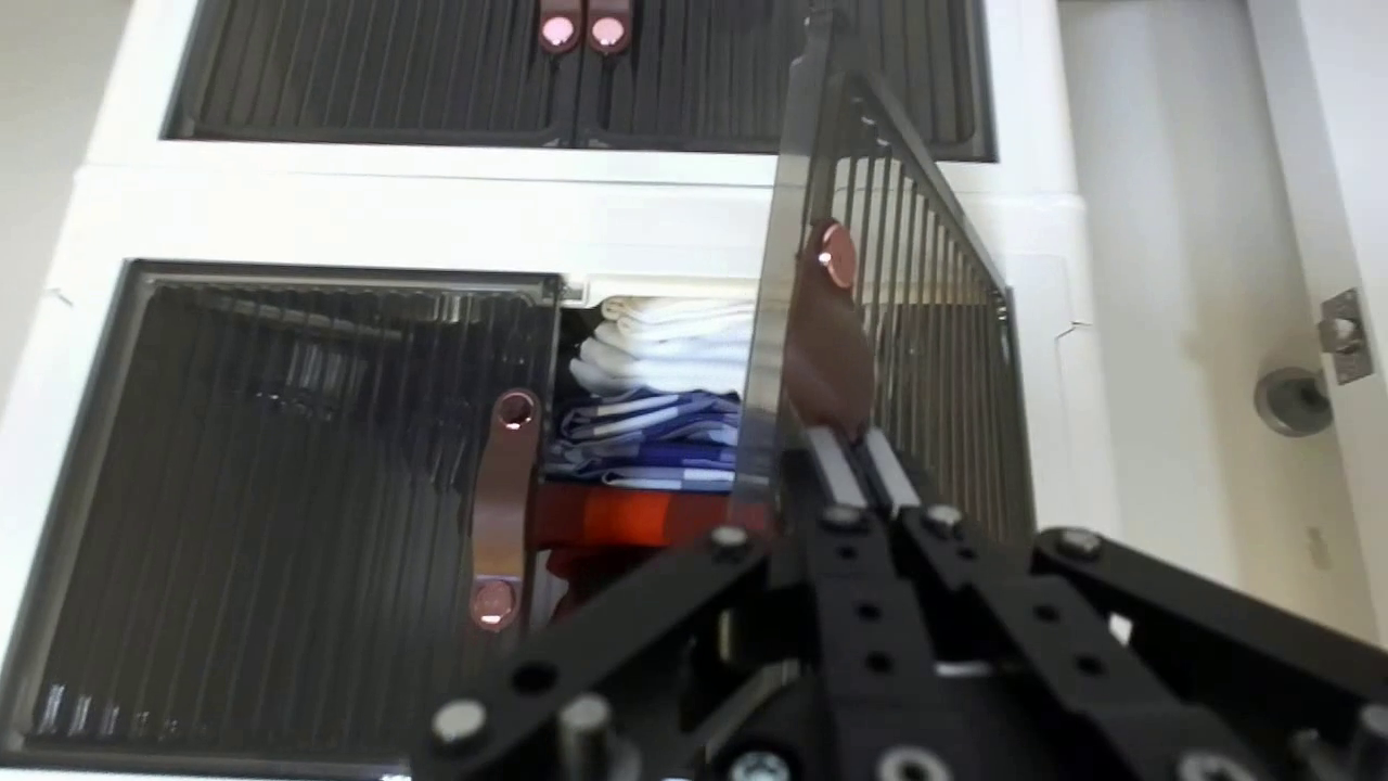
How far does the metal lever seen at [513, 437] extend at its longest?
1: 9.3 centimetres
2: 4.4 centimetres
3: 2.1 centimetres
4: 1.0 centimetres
1
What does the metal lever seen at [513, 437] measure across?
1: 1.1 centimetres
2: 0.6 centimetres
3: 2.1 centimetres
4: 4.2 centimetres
3
